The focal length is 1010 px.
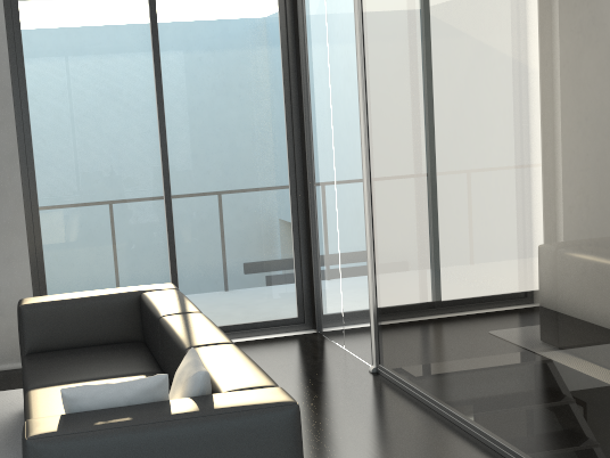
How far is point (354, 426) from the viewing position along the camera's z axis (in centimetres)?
517

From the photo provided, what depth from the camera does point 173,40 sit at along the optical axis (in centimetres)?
704

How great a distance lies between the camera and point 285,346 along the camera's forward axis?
23.0 feet

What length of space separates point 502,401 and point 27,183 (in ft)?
12.2

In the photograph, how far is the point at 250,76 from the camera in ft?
23.7

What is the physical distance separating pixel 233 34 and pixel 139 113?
0.87 m

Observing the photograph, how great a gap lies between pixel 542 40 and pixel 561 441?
1595mm

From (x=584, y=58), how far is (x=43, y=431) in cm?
230

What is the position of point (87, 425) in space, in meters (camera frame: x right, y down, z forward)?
(-0.70, 0.63, 3.20)

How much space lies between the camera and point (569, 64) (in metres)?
3.84

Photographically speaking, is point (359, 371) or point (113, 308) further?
point (359, 371)

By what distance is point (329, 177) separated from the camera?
6.81 m

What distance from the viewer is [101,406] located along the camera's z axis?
3.40m

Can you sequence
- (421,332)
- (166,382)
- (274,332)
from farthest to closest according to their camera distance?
(274,332) → (421,332) → (166,382)

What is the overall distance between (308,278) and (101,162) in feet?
5.69

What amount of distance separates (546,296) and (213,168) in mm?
3538

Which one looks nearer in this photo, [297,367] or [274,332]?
[297,367]

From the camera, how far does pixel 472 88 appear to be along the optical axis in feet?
15.2

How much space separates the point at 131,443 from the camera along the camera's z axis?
10.5 feet

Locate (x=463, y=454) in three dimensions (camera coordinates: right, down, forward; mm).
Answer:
(732, 1040, 4686)

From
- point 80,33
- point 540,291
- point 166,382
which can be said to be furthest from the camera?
point 80,33

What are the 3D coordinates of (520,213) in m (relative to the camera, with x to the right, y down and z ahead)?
(0.90, -0.06, 4.29)

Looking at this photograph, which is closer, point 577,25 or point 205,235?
point 577,25
